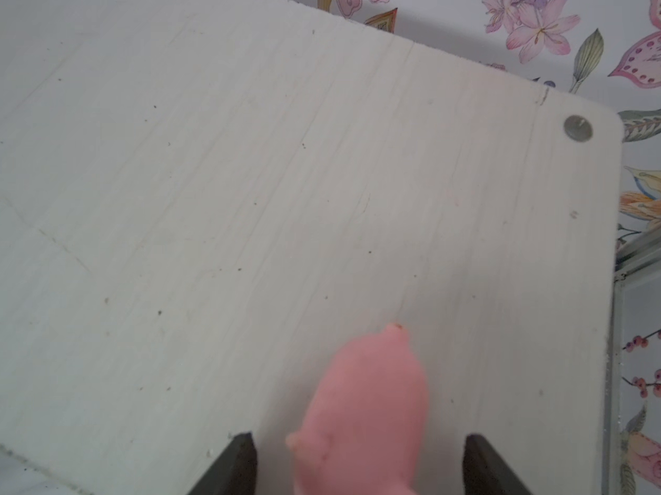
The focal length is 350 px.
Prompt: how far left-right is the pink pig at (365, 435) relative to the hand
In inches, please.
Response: 0.1 right

